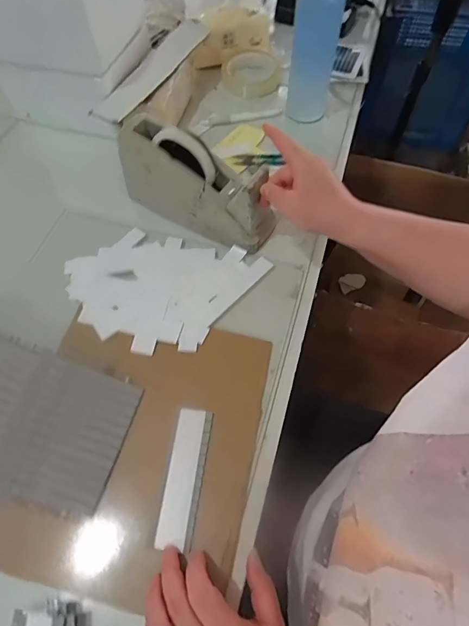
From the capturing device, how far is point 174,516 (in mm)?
368

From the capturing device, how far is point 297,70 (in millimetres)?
609

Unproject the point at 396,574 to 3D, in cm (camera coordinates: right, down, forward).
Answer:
(10.0, 16.0, 24.9)

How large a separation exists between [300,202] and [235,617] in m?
0.38

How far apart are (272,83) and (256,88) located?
33 mm

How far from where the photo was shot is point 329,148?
0.69 meters

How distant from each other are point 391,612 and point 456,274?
0.947 feet

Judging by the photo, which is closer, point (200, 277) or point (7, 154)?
point (200, 277)

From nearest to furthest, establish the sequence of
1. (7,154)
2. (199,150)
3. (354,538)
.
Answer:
(354,538) → (199,150) → (7,154)

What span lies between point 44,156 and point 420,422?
67.4cm

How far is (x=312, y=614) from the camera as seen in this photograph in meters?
0.34

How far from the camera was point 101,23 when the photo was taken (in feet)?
1.73

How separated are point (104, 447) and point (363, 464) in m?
0.24

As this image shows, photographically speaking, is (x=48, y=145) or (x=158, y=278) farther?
(x=48, y=145)

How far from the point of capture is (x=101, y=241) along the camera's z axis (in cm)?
53.7

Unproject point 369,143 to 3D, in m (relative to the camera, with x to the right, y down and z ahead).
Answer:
(0.563, -0.711, 1.654)

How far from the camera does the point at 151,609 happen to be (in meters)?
0.32

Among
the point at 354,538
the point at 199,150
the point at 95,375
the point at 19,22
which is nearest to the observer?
the point at 354,538

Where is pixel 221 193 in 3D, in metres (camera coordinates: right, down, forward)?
(-0.016, -0.150, 0.496)

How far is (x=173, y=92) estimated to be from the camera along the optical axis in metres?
0.61

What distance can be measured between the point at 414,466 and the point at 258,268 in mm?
300

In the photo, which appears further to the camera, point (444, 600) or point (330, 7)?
point (330, 7)

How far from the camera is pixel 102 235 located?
544 mm
